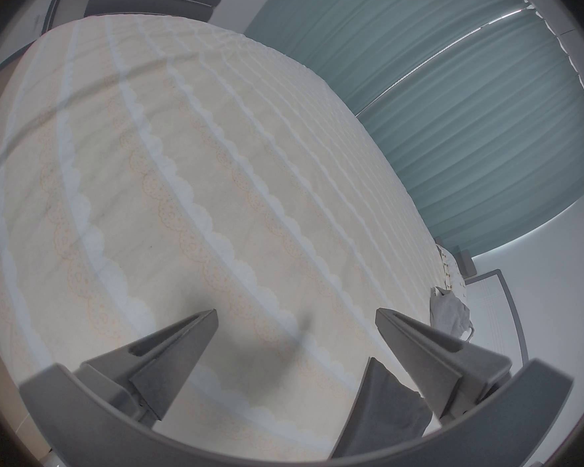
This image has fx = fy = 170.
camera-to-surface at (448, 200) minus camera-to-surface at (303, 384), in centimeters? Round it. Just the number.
99

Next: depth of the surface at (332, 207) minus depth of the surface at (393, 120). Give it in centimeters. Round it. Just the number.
-82

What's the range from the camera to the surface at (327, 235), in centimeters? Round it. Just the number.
22

